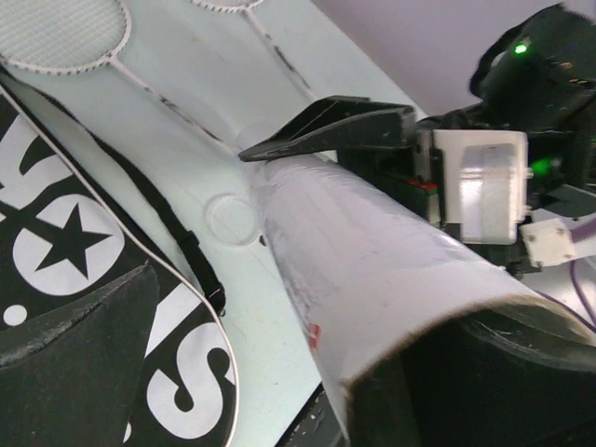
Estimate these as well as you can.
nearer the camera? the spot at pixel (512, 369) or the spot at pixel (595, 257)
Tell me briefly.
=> That's the spot at pixel (512, 369).
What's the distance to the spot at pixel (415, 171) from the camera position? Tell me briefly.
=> I'd estimate 10.0 in.
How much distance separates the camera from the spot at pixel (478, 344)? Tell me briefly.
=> About 3.3 in from the camera.
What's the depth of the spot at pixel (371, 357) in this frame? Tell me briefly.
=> The camera is 3.6 in from the spot at pixel (371, 357).
